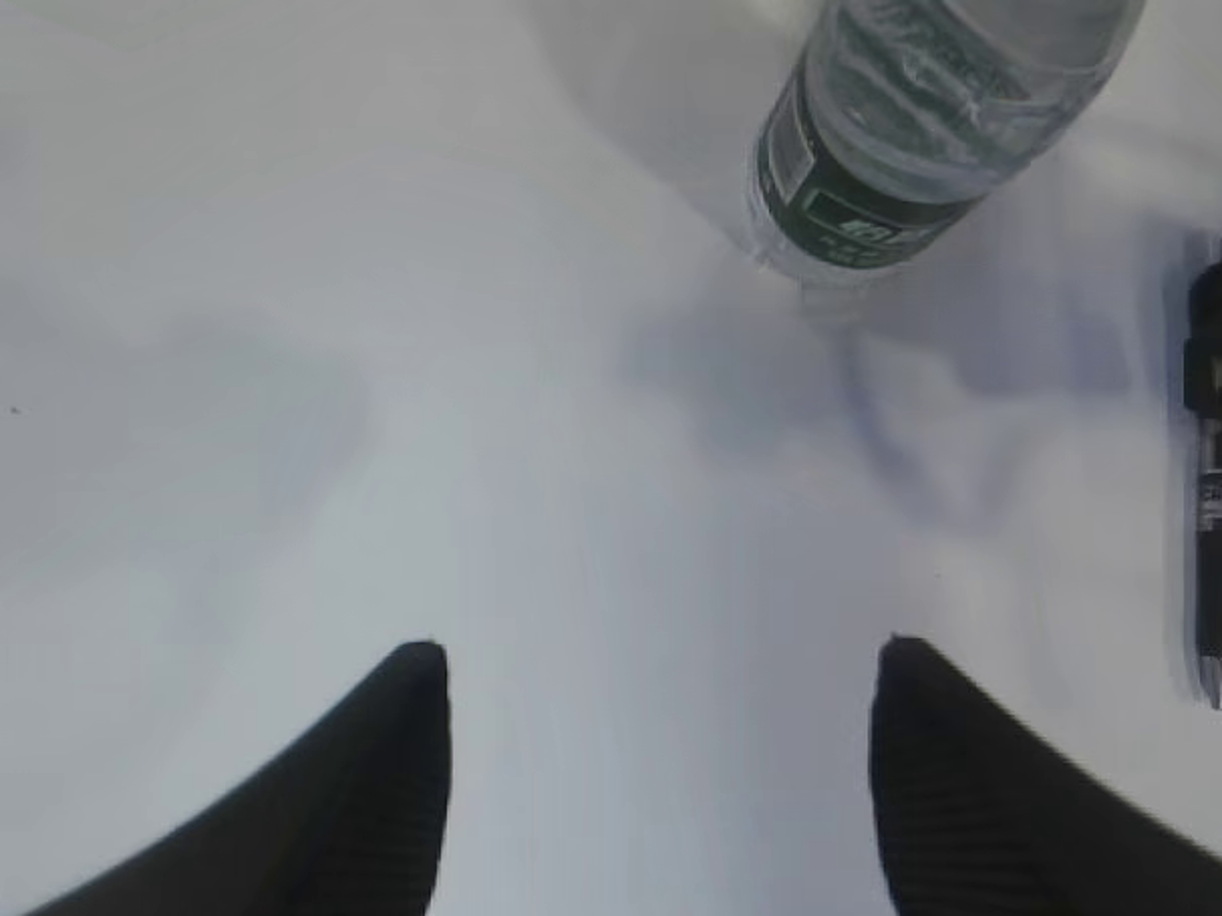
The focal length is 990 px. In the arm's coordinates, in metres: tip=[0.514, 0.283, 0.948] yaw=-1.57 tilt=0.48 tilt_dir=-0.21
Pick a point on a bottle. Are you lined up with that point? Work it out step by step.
Bottle: pixel (914, 105)
Going straight down, the gripper lands at: (593, 617)
Error right in the picture ≈ 0.055 m
Error up in the picture ≈ 0.105 m
Picture right, in the arm's axes = (cos(yaw), sin(yaw)) = (cos(-1.57), sin(-1.57)) = (0.001, -1.000)
Picture up, in the arm's axes = (-sin(yaw), cos(yaw)) = (1.000, 0.001)
Move = error right * picture right + error up * picture up = 0.055 * (0.001, -1.000) + 0.105 * (1.000, 0.001) = (0.105, -0.055) m
Target = tip + move = (0.514, 0.283) + (0.105, -0.055) = (0.619, 0.228) m
Length of the move = sqrt(0.105^2 + (-0.055)^2) = 0.119 m
Lined up (within 0.02 m)? 0.119 >= 0.02, so no
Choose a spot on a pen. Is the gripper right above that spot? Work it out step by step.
Pen: pixel (1218, 302)
Going straight down, the gripper lands at: (593, 617)
Error right in the picture ≈ 0.185 m
Error up in the picture ≈ 0.094 m
Picture right, in the arm's axes = (cos(yaw), sin(yaw)) = (cos(-1.57), sin(-1.57)) = (0.001, -1.000)
Picture up, in the arm's axes = (-sin(yaw), cos(yaw)) = (1.000, 0.001)
Move = error right * picture right + error up * picture up = 0.185 * (0.001, -1.000) + 0.094 * (1.000, 0.001) = (0.094, -0.185) m
Target = tip + move = (0.514, 0.283) + (0.094, -0.185) = (0.608, 0.098) m
Length of the move = sqrt(0.094^2 + (-0.185)^2) = 0.208 m
Lined up (within 0.02 m)? 0.208 >= 0.02, so no
